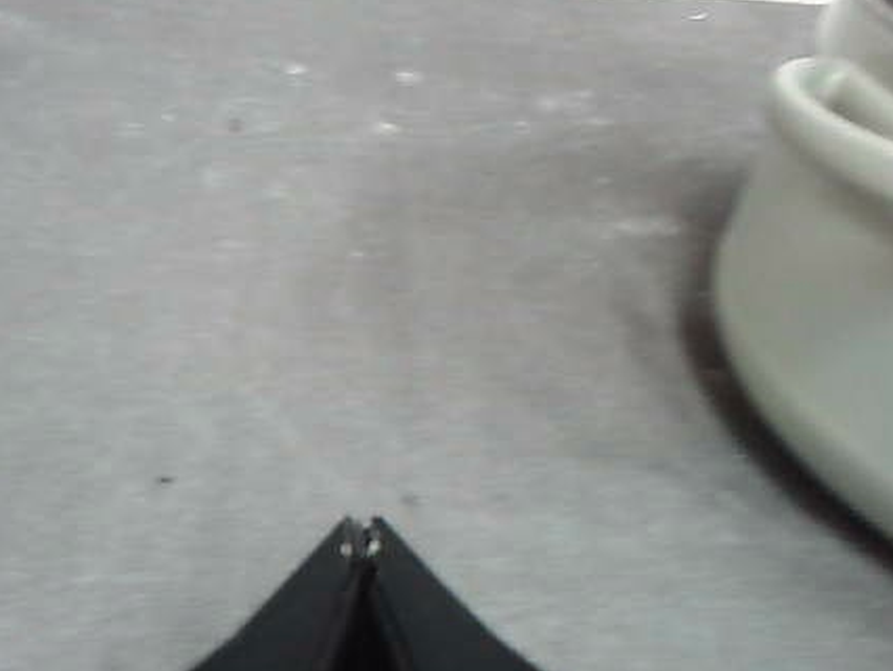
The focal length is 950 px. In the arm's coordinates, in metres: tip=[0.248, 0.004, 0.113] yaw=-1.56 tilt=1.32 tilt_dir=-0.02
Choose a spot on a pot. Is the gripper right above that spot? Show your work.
Pot: at (881, 336)
Going straight down, the gripper lands: below the image
Offset right in the image ≈ 0.135 m
Offset up in the image ≈ 0.109 m
Image right, in the arm's axes = (cos(yaw), sin(yaw)) = (cos(-1.56), sin(-1.56)) = (0.011, -1.000)
Image up, in the arm's axes = (-sin(yaw), cos(yaw)) = (1.000, 0.011)
Move = offset right × image right + offset up × image up = 0.135 × (0.011, -1.000) + 0.109 × (1.000, 0.011) = (0.110, -0.134) m
Target = tip + move = (0.248, 0.004) + (0.110, -0.134) = (0.358, -0.130) m
Distance to move = √(0.110² + (-0.134)²) = 0.173 m
Lined up (within 0.02 m)? 0.173 ≥ 0.02, so no
